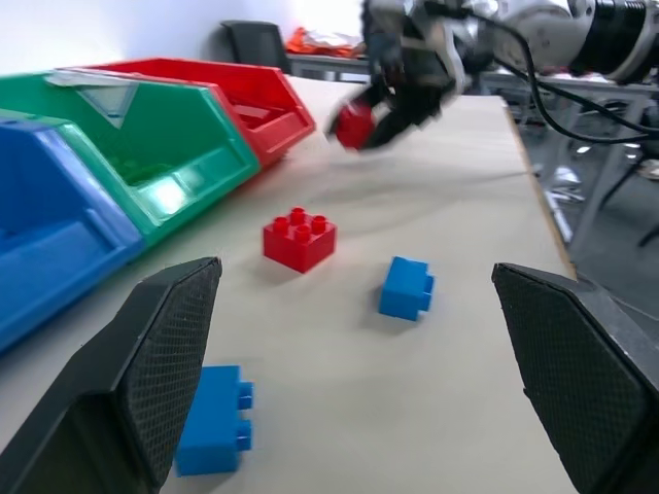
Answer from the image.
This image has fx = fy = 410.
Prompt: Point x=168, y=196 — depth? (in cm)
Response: 22.3

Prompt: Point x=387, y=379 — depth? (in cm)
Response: 16.0

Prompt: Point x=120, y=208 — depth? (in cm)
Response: 19.3

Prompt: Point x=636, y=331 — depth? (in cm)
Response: 6.5

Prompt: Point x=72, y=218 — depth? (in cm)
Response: 17.7

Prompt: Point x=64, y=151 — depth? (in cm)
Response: 18.2

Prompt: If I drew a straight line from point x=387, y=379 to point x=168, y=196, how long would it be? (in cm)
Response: 15.1

